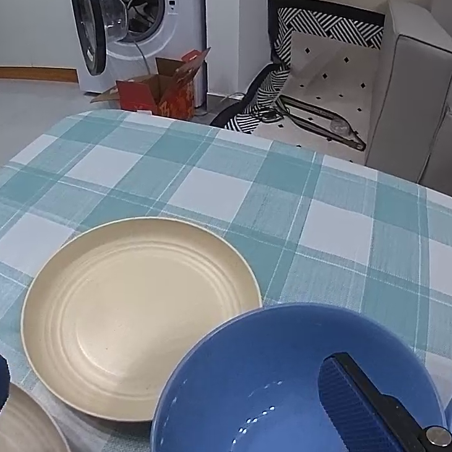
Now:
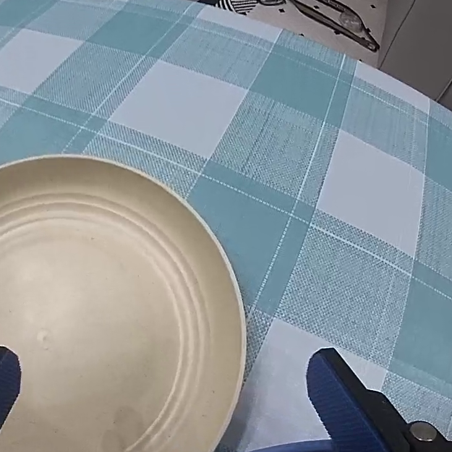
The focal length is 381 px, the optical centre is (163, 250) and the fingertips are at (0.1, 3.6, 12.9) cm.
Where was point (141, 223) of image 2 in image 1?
[196, 254]
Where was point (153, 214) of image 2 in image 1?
[203, 248]
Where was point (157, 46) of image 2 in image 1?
[192, 157]
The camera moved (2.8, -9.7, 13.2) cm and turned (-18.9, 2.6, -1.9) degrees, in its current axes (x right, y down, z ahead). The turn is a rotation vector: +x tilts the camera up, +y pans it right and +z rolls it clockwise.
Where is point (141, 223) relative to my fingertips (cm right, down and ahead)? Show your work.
In image 1: (196, 254)
Lens distortion: small
With the camera's turn undone = (196, 254) rotated by (18.9, -2.6, 1.9) degrees = (182, 125)
Disparity in y = 125 - 223 = -98 px
Pixels from centre = 125 - 250 = -125 px
Depth = (focal length × move down - pixels from centre × move ahead) / disparity = (381 × (-9.7) - (-125) × 13.2) / (-98) = (-3695.7 - (-1650)) / (-98) = -2045.7 / (-98) = 20.9 cm
Right of the camera = (x - centre x) × depth / focal length = (141 - 163) × 20.9 / 381 = -1.2 cm
Down from the camera = (y - centre y) × depth / focal length = (223 - 250) × 20.9 / 381 = -1.5 cm
From the fingertips = (right, down, depth) - fingertips = (-1.2, -1.5, 20.9) - (0.1, 3.6, 12.9) = (-1.3, -5.1, 8.0) cm
Between the fingers? no
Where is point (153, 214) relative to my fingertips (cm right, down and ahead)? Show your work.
In image 1: (203, 248)
Lens distortion: small
With the camera's turn undone = (203, 248) rotated by (18.9, -2.6, 1.9) degrees = (189, 119)
Disparity in y = 119 - 214 = -95 px
Pixels from centre = 119 - 250 = -131 px
Depth = (focal length × move down - pixels from centre × move ahead) / disparity = (381 × (-9.7) - (-131) × 13.2) / (-95) = (-3695.7 - (-1729.2)) / (-95) = -1966.5 / (-95) = 20.7 cm
Right of the camera = (x - centre x) × depth / focal length = (153 - 163) × 20.7 / 381 = -0.5 cm
Down from the camera = (y - centre y) × depth / focal length = (214 - 250) × 20.7 / 381 = -2.0 cm
From the fingertips = (right, down, depth) - fingertips = (-0.5, -2.0, 20.7) - (0.1, 3.6, 12.9) = (-0.6, -5.6, 7.8) cm
Between the fingers? no
